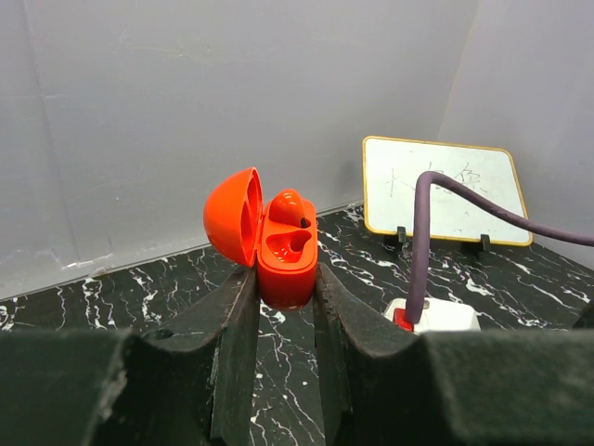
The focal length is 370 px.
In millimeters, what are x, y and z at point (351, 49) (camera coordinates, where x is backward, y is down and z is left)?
(-632, -307, -107)

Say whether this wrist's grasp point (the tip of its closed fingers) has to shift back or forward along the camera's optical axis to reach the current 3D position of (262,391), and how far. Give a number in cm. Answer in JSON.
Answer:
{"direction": "forward", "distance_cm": 22.2}

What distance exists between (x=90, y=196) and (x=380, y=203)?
1.500 ft

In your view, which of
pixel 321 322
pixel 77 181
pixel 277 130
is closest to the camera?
pixel 321 322

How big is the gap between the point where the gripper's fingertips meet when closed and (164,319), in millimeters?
348

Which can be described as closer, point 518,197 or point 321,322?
point 321,322

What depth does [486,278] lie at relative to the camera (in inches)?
22.59

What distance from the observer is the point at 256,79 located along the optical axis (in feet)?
1.833

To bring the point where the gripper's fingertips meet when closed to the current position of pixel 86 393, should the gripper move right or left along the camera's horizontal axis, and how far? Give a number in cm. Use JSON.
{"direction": "left", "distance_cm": 1.6}

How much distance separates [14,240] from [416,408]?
0.561 m

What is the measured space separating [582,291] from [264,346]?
511 mm

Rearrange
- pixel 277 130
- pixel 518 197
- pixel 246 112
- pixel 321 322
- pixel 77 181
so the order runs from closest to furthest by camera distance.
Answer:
1. pixel 321 322
2. pixel 77 181
3. pixel 246 112
4. pixel 277 130
5. pixel 518 197

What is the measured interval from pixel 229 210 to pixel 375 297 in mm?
434

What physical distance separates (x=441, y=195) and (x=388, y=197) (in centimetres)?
10.0

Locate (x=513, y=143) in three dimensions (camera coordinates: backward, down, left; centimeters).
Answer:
(-73.0, -16.6, -45.3)

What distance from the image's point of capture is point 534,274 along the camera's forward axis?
1.943 ft

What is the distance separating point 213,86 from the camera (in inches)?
20.72

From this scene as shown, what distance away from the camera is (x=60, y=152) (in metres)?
0.450

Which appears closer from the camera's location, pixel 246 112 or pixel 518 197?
pixel 246 112

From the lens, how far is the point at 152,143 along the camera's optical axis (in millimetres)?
511

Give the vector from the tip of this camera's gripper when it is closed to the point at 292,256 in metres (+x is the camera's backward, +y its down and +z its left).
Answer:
(0.022, -0.008, -0.003)

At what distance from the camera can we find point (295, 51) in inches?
22.59

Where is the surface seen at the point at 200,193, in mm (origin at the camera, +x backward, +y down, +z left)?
(-588, -51, 144)

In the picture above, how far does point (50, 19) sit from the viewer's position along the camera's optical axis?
0.388m

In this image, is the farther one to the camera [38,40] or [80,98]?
[80,98]

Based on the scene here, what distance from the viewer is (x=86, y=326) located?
426 millimetres

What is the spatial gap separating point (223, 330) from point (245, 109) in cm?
53.6
